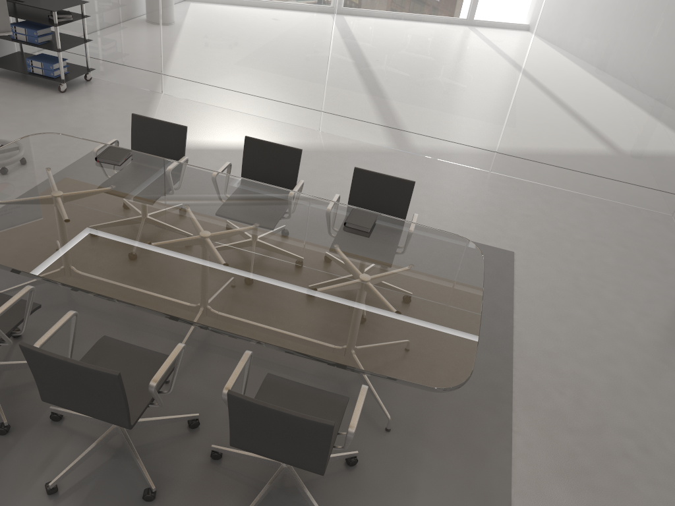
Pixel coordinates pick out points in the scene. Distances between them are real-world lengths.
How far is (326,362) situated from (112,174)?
6.31 feet

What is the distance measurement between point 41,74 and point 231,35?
207 cm

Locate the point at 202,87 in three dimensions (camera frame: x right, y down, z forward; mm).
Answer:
(-1496, -1833, 6488)

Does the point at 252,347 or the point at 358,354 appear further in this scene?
the point at 252,347

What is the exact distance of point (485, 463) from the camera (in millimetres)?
3064

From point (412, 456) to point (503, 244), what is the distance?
2.44 m

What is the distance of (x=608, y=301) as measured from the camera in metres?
4.47

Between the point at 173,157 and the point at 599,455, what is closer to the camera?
the point at 599,455

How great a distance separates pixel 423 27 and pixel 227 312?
158 inches

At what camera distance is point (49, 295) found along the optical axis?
144 inches

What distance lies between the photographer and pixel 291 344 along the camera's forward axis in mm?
2559

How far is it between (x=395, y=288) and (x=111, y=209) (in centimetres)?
162

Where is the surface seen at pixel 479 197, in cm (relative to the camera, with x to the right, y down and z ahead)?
(136, -53, 561)

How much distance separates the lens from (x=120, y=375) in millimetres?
2203

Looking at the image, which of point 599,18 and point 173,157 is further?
point 599,18

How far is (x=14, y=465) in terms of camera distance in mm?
2684

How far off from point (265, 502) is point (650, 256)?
13.4 feet

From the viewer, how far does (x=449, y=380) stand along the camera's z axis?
8.25ft

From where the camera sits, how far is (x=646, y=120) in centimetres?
549

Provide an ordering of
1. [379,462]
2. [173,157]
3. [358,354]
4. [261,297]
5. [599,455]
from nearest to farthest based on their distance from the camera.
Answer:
1. [358,354]
2. [261,297]
3. [379,462]
4. [599,455]
5. [173,157]

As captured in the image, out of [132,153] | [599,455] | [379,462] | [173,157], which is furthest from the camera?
[173,157]

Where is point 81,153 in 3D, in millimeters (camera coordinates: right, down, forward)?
(-1626, -630, 3713)

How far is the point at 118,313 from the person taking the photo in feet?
11.8
